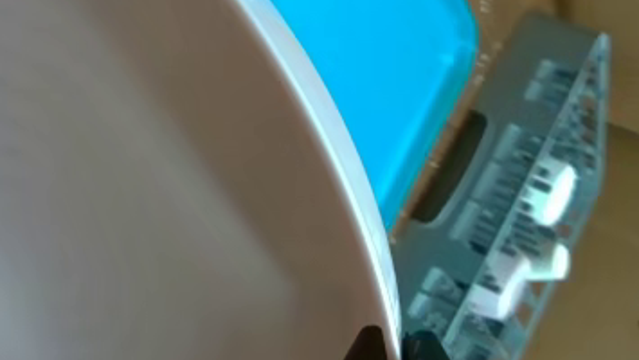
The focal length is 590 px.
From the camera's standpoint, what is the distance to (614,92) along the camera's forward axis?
966 millimetres

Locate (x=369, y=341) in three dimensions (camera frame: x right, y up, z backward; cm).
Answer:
(0.8, -2.3, -8.6)

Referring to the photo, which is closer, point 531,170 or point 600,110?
point 531,170

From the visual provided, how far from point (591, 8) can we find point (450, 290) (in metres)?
0.44

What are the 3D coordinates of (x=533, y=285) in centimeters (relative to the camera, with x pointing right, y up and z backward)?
(38.1, -18.8, -101.1)

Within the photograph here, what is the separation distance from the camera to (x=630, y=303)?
106.7cm

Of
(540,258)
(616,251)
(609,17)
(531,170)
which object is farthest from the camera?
(616,251)

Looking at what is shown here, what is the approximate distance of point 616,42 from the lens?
80.3 cm

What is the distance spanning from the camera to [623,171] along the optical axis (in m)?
1.13

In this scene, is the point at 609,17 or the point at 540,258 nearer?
the point at 609,17

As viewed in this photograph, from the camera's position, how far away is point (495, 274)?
2.592ft

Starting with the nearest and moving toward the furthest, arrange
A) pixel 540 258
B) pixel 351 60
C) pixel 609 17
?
pixel 351 60 → pixel 609 17 → pixel 540 258

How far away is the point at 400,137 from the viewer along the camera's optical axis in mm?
566

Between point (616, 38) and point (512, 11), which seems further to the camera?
point (616, 38)

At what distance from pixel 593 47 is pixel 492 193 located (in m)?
0.21

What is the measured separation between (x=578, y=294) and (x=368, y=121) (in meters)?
0.82

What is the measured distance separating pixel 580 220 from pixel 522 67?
20.70 inches

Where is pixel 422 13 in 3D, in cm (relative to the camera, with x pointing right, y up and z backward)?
(9.1, 14.8, -50.5)

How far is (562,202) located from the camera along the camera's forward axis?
0.85 metres

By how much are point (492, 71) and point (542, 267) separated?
1.281 feet

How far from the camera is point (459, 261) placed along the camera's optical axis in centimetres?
62.4

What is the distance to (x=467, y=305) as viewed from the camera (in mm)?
608

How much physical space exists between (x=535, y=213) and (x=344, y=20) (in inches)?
20.40
